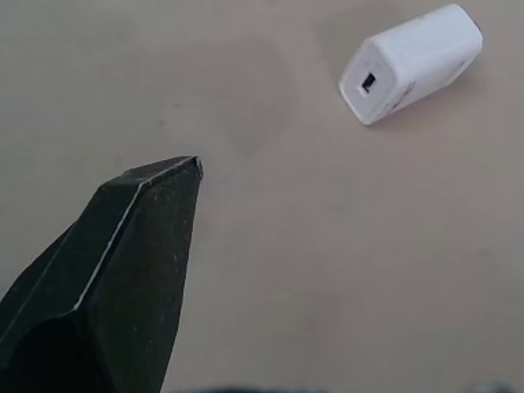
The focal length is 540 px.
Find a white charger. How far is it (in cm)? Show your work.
Location: (415, 59)
Edge pixels: (342, 95), (477, 27)
Size in the image = √((477 − 342)² + (95 − 27)²) = 151 px
Actual size ≈ 5.2 cm
Depth = focal length × actual size / size in the image = 540 × 5.2 / 151 = 18.6 cm
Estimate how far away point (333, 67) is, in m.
0.201
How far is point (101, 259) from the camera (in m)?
0.063
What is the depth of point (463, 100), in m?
0.211
